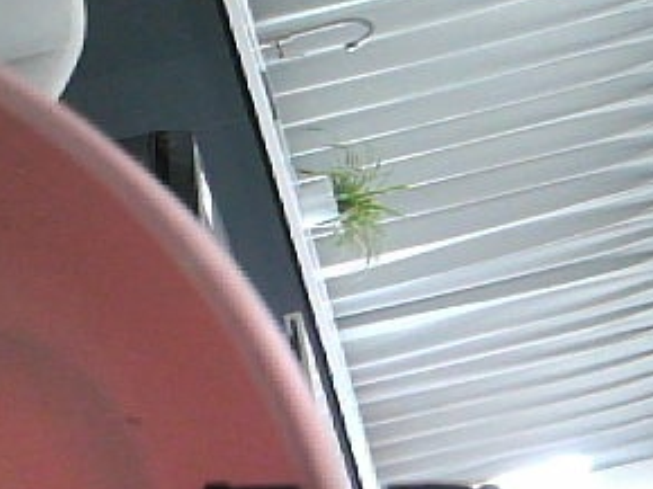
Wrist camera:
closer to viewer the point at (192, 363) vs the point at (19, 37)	the point at (192, 363)
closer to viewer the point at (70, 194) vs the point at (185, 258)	the point at (185, 258)
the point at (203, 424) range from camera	0.14 m
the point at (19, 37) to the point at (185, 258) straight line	1.02 m
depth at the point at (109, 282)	0.14 m
